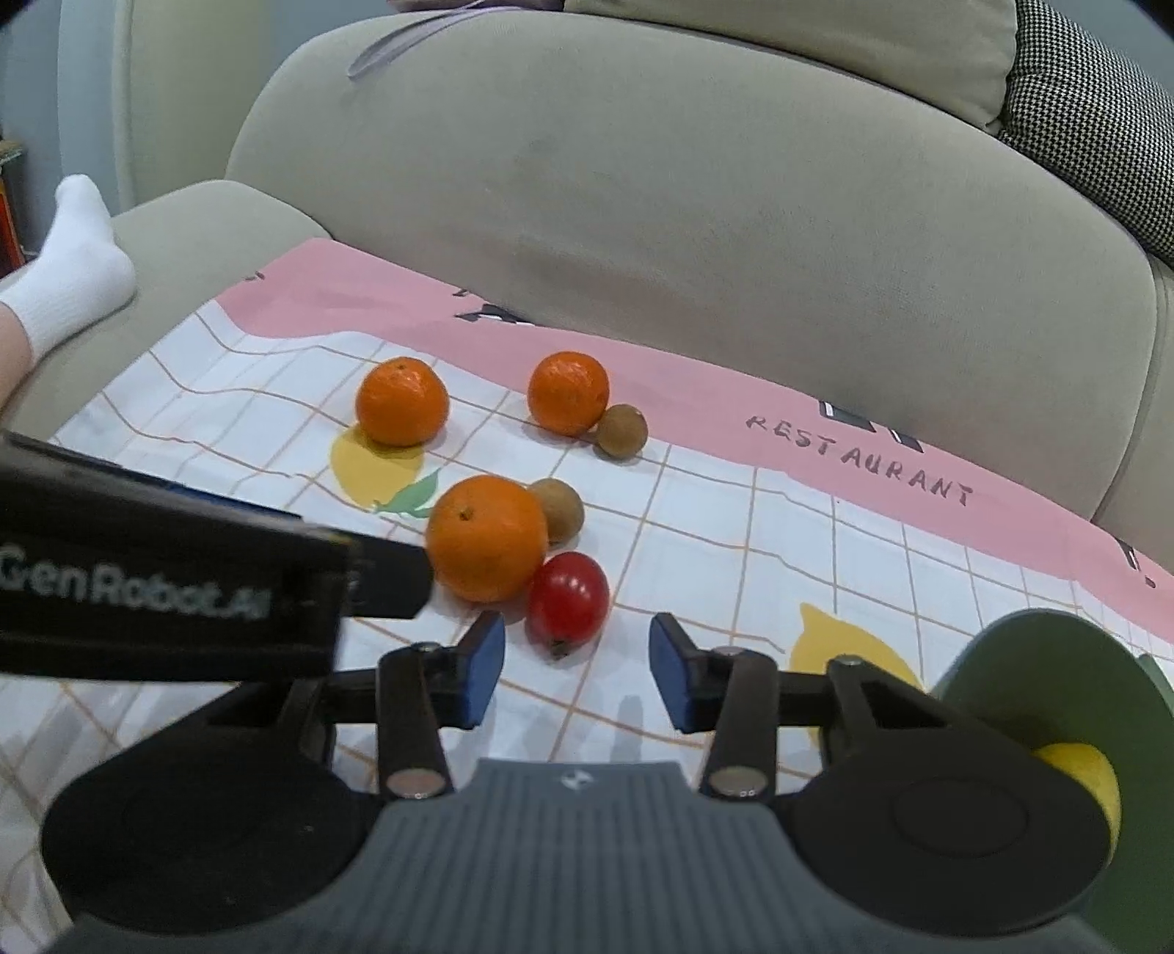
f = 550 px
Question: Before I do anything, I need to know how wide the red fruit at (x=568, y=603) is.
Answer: 0.029m

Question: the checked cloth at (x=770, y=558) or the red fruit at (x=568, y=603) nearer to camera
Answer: The red fruit

